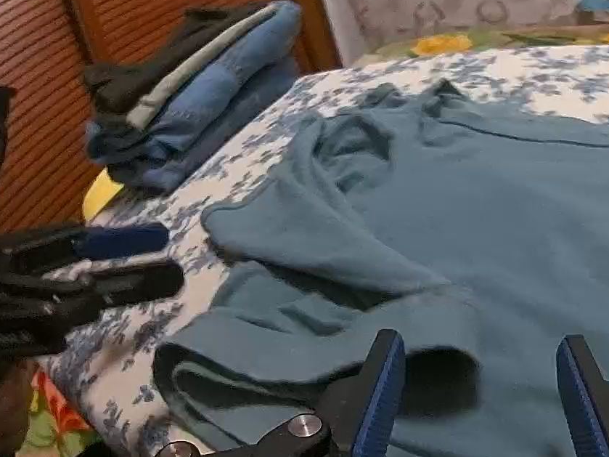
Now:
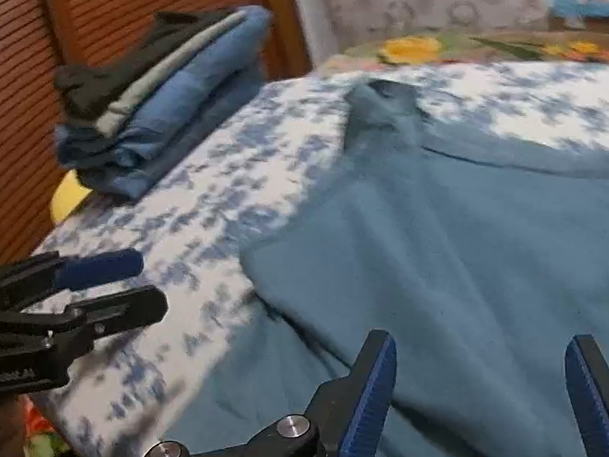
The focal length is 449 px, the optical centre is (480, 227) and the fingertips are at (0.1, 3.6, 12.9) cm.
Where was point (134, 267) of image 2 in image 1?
[157, 242]
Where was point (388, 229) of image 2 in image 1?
[426, 205]
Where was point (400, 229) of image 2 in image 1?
[438, 204]
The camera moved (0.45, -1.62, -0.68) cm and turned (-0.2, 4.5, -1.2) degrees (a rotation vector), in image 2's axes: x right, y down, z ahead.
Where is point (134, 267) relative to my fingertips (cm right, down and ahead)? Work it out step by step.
Match in image 1: (157, 242)
Lens distortion: too large to triangulate
Estimated depth ≈ 21.1 cm
Right of the camera ≈ -20.9 cm
Down from the camera ≈ 2.5 cm
Offset = (right, down, depth) - fingertips = (-20.9, 2.5, 21.1) - (0.1, 3.6, 12.9) = (-21.0, -1.1, 8.2) cm
If I closed now, would that point be between the fingertips? no
